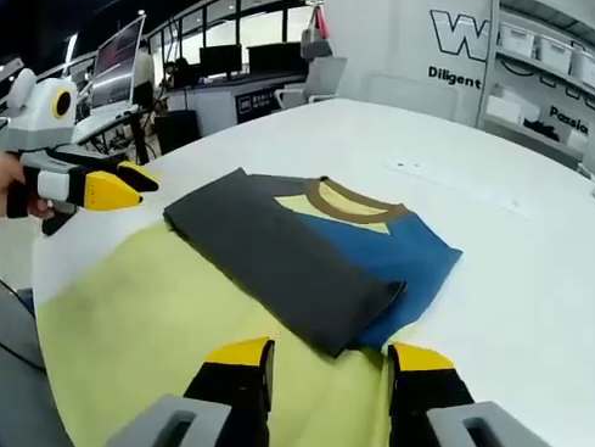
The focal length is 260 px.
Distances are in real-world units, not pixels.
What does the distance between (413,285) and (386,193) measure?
182 mm

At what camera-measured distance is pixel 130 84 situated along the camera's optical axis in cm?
44.6

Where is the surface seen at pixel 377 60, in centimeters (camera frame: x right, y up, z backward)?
(70.4, 153.0, -196.3)

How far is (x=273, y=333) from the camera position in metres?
0.18

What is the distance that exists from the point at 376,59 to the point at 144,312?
8.335 ft

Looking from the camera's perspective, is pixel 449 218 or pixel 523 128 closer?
pixel 449 218

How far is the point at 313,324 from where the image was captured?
184mm

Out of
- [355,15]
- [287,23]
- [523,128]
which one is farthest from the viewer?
[287,23]

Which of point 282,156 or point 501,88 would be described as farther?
point 501,88

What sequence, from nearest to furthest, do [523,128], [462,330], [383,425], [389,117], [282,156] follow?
[383,425]
[462,330]
[282,156]
[389,117]
[523,128]

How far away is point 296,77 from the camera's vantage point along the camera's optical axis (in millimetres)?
2261

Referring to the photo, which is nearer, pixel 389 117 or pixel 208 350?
pixel 208 350

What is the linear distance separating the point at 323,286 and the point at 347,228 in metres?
0.09

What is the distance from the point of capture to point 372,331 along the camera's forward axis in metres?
0.16

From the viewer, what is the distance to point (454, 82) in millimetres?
1819

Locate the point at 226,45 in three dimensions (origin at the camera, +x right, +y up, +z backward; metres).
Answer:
(-0.843, 1.966, -2.293)

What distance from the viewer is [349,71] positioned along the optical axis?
216.1cm

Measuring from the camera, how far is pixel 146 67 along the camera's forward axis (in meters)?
2.78

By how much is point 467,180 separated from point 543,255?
20.3 cm

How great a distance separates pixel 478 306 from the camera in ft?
0.60

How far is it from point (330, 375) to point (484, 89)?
2078mm

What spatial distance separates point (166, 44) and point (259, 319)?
664.3cm

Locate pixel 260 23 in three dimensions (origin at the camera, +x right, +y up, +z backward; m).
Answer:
(-0.653, 3.031, -3.030)
